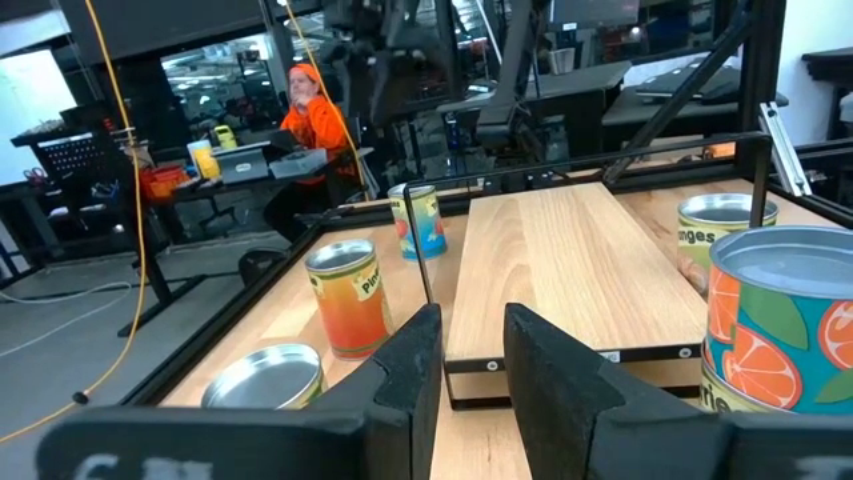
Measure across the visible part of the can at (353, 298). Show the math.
True size ≈ 6.2 cm
Endpoints: (319, 308), (383, 291)
Size in pixels = √((383 − 319)² + (308 − 291)²) = 66 px
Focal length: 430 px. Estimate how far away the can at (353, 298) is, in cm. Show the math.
Depth = focal length × true size ÷ size in pixels = 430 × 6.2 ÷ 66 = 40.4 cm
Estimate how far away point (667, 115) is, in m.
0.655
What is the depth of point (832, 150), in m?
0.658
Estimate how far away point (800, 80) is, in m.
2.977
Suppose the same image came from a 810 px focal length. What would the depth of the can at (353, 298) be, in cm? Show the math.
Depth = focal length × true size ÷ size in pixels = 810 × 6.2 ÷ 66 = 76.1 cm
